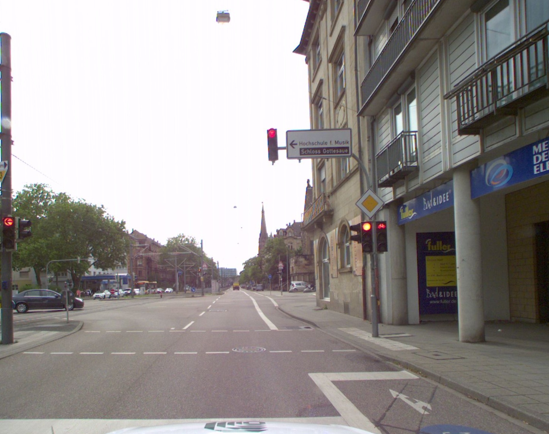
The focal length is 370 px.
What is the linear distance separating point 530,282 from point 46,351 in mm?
13603

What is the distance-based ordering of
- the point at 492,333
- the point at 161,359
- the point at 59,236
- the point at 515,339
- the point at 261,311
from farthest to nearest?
the point at 59,236
the point at 261,311
the point at 492,333
the point at 515,339
the point at 161,359

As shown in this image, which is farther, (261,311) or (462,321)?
(261,311)

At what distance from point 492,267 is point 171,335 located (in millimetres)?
10516

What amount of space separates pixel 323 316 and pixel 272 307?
859 cm

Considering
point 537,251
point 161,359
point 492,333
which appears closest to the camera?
point 161,359

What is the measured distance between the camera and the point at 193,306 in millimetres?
25303

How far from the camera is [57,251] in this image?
206 ft

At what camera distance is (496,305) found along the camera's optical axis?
41.9 ft

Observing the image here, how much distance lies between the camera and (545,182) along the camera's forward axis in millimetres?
11923

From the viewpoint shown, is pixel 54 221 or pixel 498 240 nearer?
pixel 498 240

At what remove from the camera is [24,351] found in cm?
731

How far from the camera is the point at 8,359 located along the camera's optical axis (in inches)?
257

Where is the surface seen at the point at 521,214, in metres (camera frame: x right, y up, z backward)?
(7.47, -0.06, -12.69)

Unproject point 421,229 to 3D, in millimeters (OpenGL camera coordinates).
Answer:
(4683, -500, -12985)

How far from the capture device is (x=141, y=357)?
6994 millimetres

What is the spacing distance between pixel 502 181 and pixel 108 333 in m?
10.9

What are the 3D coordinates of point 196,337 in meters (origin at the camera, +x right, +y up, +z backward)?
(-2.23, -3.35, -10.00)

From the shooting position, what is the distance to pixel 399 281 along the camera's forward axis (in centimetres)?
1244

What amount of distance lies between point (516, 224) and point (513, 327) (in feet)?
11.8

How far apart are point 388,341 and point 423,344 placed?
0.88 meters

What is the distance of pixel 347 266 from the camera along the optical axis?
16.7m

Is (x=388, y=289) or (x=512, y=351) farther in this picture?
(x=388, y=289)
